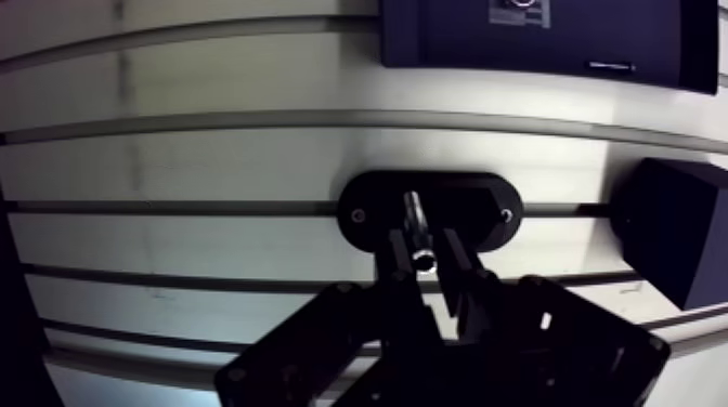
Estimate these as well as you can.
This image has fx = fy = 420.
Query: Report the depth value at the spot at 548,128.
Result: about 22.0 cm
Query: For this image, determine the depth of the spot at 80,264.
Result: about 24.3 cm
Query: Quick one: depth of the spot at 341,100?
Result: about 21.0 cm
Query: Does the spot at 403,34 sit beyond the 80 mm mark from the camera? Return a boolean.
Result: true
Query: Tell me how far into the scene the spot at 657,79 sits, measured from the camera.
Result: about 19.4 cm
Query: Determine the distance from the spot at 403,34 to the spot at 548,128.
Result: about 10.9 cm
